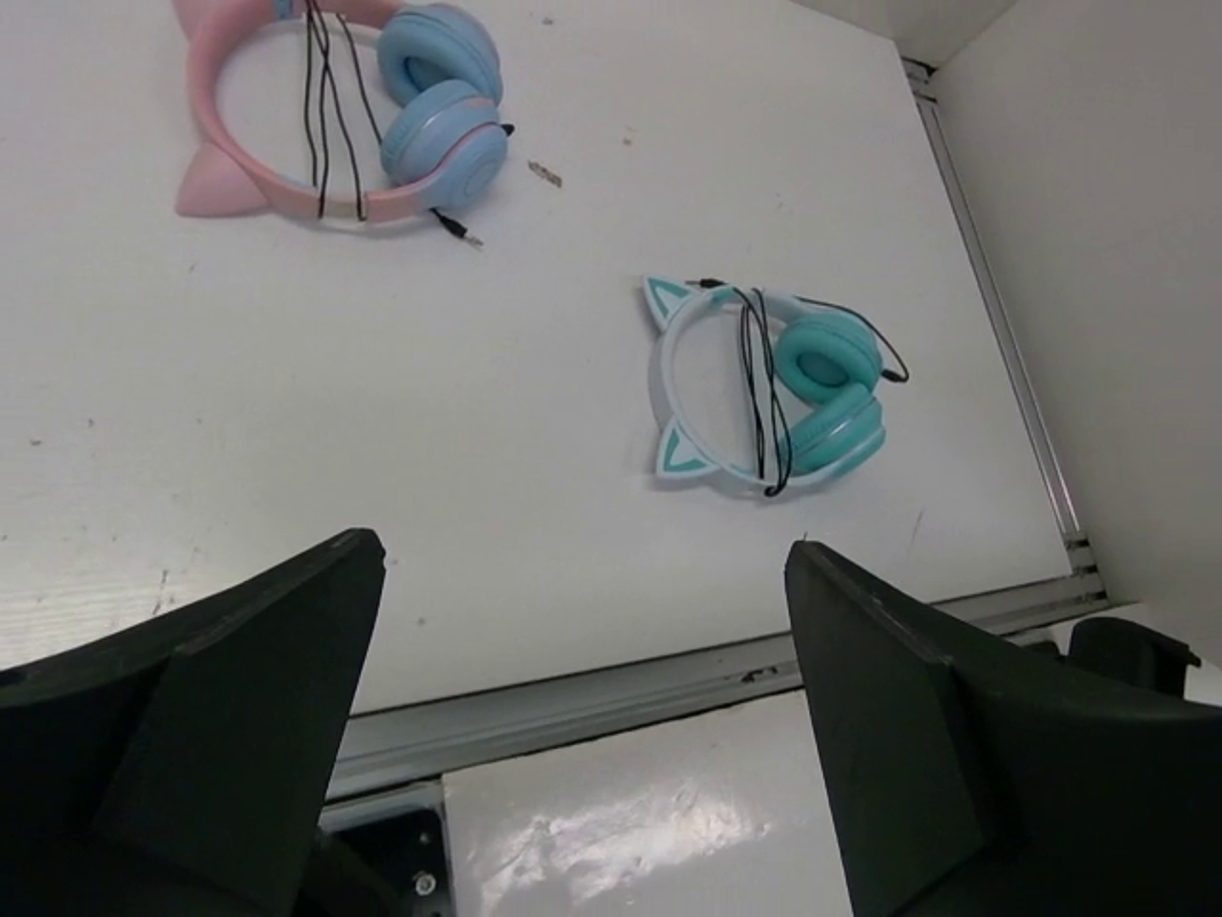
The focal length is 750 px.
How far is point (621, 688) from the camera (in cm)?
49.6
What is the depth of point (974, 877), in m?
0.076
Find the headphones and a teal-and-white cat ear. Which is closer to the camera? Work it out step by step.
Headphones: at (440, 62), depth ≈ 50.1 cm
Teal-and-white cat ear: at (663, 295), depth ≈ 59.9 cm
Compare the depths: 50.1 < 59.9
Answer: headphones
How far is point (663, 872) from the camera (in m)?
0.464
